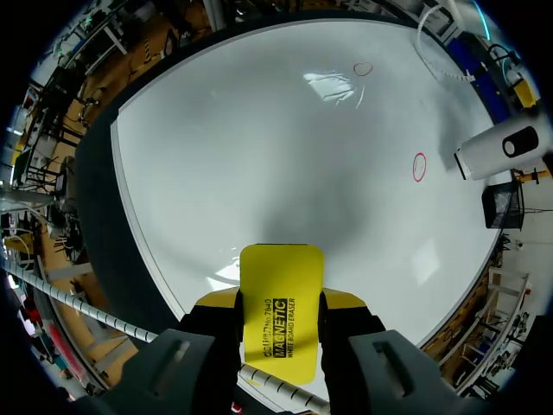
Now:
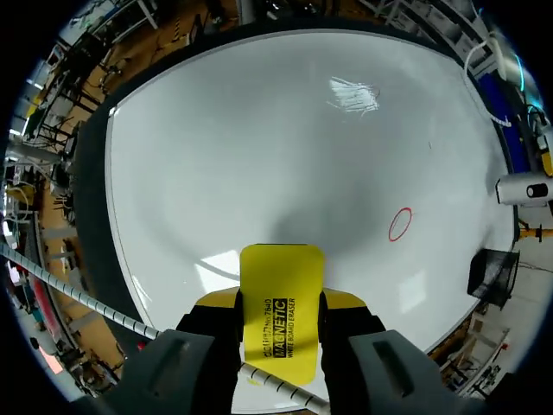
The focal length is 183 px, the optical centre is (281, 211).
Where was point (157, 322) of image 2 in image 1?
hidden
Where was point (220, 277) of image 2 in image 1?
hidden
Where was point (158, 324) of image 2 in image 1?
hidden
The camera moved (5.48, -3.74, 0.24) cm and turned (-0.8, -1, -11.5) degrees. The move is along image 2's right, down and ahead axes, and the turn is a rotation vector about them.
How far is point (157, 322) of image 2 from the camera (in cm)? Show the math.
Match in image 1: hidden, so can't triangulate
Depth by eye ≈ 16.7 cm
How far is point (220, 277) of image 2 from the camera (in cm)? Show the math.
Match in image 1: hidden, so can't triangulate
Depth by eye ≈ 17.0 cm
